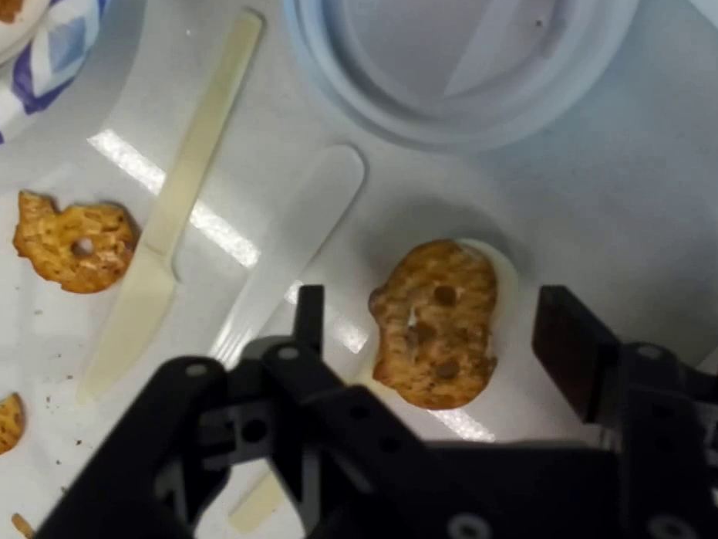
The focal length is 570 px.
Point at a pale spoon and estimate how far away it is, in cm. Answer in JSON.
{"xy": [506, 276], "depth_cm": 17.8}
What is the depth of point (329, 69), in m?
0.165
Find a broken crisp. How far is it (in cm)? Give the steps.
Pixel: (67, 269)
Edges: (14, 236), (133, 253)
Span in pixels = sqrt((133 - 14)**2 + (253 - 236)**2) = 120 px
Physical span ~ 4.1 cm
Distance = focal length * physical span / span in pixels = 570 * 4.1 / 120 = 19.5 cm
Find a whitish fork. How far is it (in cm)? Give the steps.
Pixel: (288, 254)
Edges: (263, 240), (306, 267)
Span in pixels = sqrt((306 - 263)**2 + (267 - 240)**2) = 51 px
Physical span ~ 1.7 cm
Distance = focal length * physical span / span in pixels = 570 * 1.7 / 51 = 19.0 cm
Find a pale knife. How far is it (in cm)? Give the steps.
Pixel: (176, 208)
Edges: (103, 392), (261, 19)
Span in pixels = sqrt((261 - 103)**2 + (392 - 19)**2) = 405 px
Physical span ~ 14.1 cm
Distance = focal length * physical span / span in pixels = 570 * 14.1 / 405 = 19.8 cm
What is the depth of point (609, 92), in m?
0.169
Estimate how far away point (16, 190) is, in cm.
19.0
